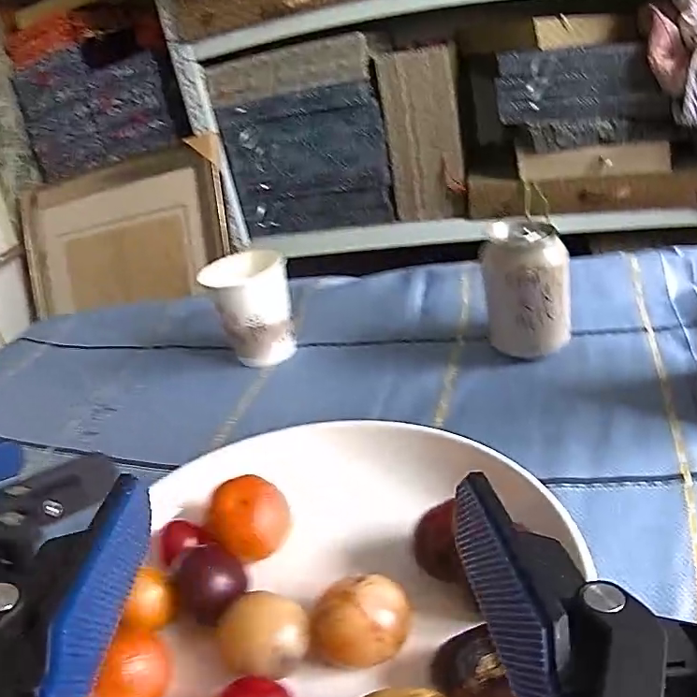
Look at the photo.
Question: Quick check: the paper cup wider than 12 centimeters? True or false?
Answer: false

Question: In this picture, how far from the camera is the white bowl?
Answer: roughly 31.9 centimeters

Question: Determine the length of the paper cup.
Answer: roughly 10.1 centimeters

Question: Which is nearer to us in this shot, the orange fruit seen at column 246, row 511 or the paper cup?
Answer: the orange fruit

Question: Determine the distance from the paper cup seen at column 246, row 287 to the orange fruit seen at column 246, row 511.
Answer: roughly 21.6 centimeters

